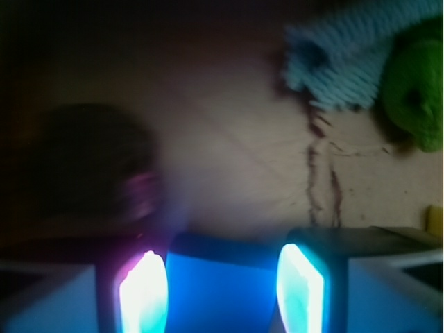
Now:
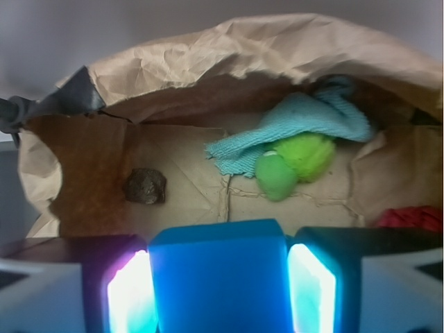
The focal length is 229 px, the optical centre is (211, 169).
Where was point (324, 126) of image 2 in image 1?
out of view
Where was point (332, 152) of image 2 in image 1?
out of view
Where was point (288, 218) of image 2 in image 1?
[433, 183]
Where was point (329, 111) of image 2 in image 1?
out of view
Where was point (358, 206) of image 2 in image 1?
out of view
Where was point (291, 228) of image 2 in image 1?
[439, 202]
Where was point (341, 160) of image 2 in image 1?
out of view
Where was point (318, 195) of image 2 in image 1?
out of view
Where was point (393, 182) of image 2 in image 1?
out of view
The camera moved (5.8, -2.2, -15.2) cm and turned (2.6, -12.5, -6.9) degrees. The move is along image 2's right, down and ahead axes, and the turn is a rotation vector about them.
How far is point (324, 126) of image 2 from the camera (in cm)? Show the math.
Same point in image 1: out of view, so can't triangulate
Depth by eye ≈ 17.2 cm
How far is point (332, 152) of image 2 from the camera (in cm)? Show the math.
Same point in image 1: out of view, so can't triangulate
Depth by eye ≈ 19.3 cm
